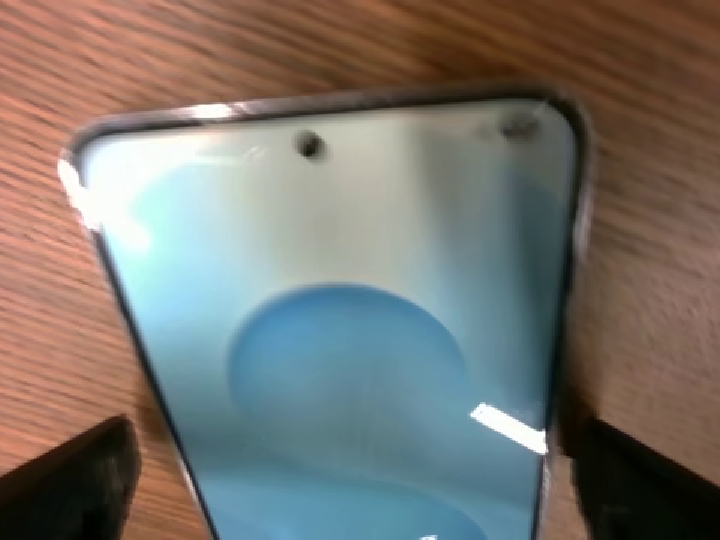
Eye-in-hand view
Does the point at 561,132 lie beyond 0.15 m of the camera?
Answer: No.
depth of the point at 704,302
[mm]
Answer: 82 mm.
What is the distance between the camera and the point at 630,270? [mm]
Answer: 80 mm.
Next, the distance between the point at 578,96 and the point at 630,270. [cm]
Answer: 3.1 cm.
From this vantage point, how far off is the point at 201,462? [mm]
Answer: 103 mm.
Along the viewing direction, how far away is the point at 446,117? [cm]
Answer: 7.0 cm.
